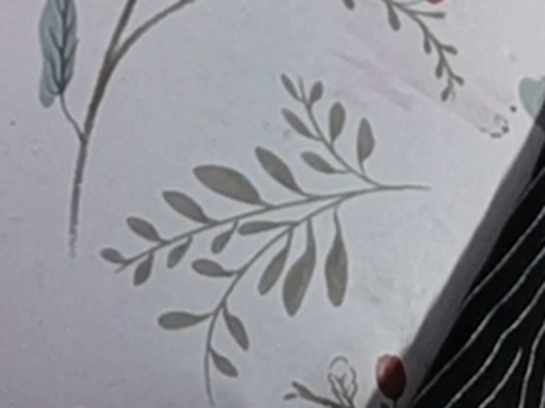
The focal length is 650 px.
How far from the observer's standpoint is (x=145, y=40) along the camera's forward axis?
4.13 inches

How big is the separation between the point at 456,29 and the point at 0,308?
0.10 meters

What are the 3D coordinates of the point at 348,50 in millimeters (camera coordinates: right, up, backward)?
(14, 28, -115)

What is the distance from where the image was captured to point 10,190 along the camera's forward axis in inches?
3.79

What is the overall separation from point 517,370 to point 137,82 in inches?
3.28

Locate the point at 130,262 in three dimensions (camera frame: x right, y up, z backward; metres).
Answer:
(-0.022, -0.009, -0.100)

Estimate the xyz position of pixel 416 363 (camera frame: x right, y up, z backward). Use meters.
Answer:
(0.025, -0.029, -0.110)

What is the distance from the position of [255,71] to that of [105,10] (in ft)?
0.09

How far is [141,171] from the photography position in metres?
0.10

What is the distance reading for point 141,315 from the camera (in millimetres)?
99

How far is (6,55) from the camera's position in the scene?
98 mm

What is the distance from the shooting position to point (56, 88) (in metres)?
0.10

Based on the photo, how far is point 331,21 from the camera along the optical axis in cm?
11.5

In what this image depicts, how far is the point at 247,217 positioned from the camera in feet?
0.35

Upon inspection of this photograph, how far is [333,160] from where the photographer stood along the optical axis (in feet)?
0.36

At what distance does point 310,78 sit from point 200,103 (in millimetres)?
20

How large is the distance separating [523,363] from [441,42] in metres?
0.06

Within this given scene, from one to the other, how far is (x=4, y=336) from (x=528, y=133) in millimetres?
104
